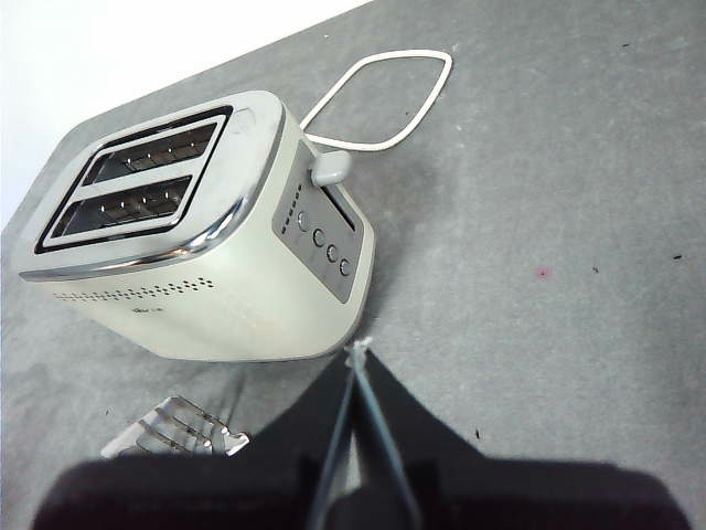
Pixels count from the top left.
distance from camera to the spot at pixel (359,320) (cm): 41.6
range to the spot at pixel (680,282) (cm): 34.0
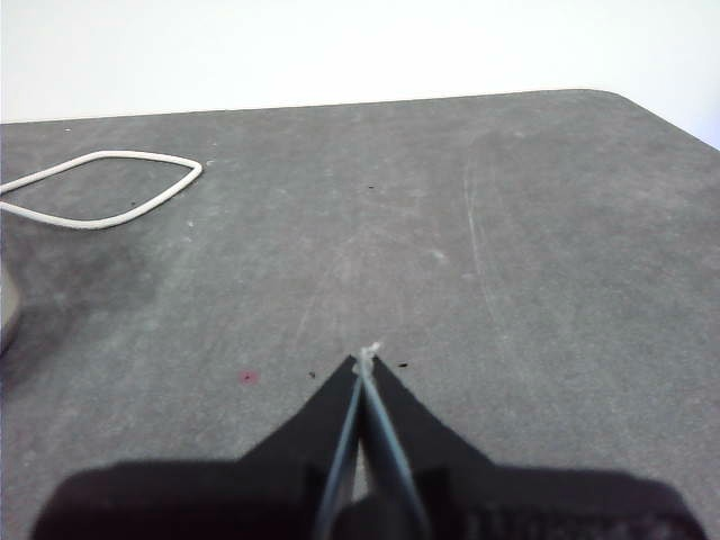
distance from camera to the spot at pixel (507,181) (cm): 49.3
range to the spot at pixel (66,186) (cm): 51.1
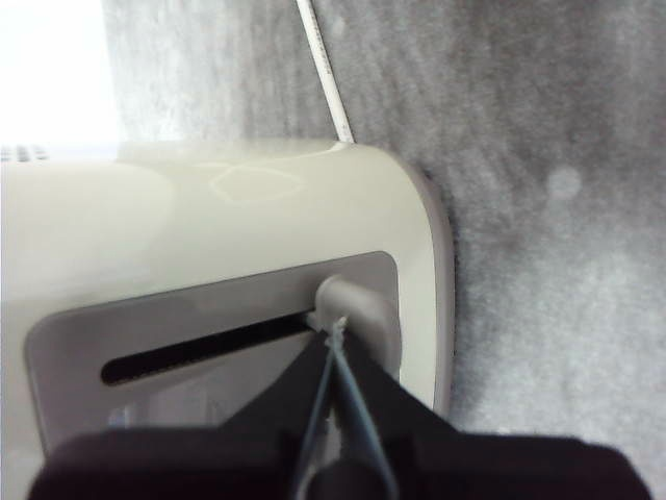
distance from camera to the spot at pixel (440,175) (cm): 19.7
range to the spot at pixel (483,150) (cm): 17.8
